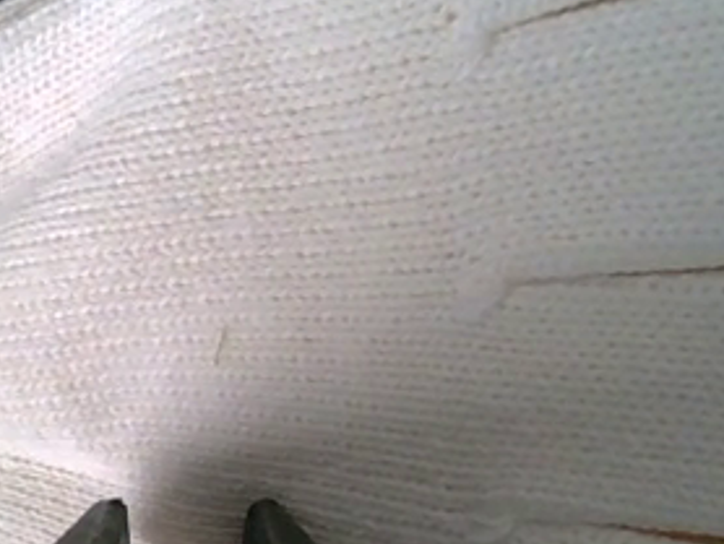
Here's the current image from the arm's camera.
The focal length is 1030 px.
the fabric at (464, 199) camera distance: 0.130 m.
line length the point at (332, 178) to the point at (454, 441): 0.038 m.
